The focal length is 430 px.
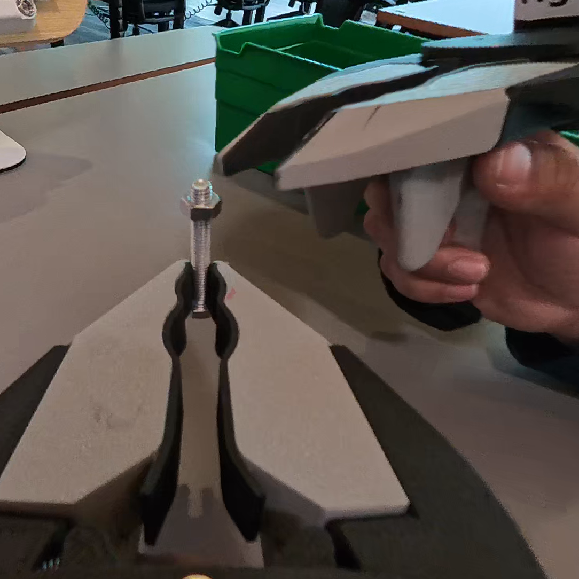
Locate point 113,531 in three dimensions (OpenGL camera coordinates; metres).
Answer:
(-0.029, -0.039, -0.063)

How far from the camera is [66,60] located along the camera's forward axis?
56.3 cm

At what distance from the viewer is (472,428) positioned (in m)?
0.241

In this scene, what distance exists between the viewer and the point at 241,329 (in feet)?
0.327

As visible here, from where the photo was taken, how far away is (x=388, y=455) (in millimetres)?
76

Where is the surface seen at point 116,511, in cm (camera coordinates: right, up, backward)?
(-2.7, -3.5, -6.2)

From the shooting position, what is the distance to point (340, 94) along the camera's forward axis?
0.150 m

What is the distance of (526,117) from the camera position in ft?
0.452

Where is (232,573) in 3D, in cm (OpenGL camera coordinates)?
(-0.8, -3.5, -5.1)

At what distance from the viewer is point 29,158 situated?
1.125ft

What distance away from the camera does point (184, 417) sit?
0.198m

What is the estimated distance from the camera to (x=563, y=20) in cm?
20.3
